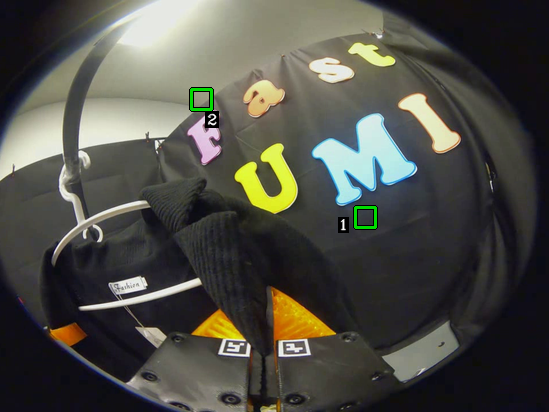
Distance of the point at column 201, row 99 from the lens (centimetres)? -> 237.7 cm
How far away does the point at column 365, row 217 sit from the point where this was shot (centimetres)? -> 62.2 cm
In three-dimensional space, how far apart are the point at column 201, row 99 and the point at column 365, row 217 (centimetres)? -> 309.4 cm
